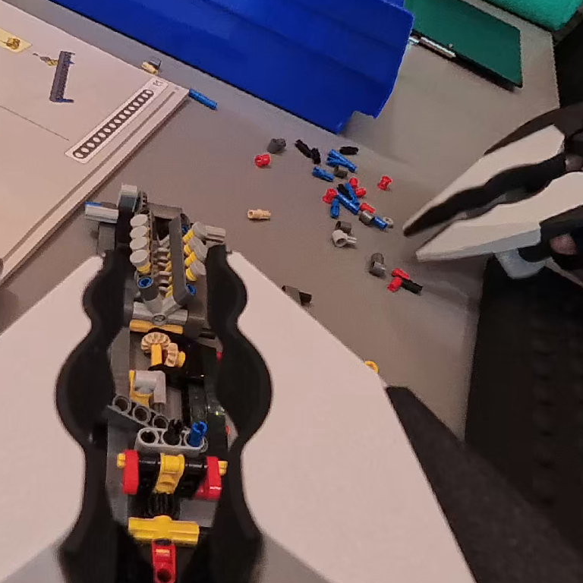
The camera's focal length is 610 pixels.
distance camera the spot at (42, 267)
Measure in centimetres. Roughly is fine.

27

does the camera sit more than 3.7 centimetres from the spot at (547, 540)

Yes.

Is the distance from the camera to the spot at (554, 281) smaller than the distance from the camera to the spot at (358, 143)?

Yes.

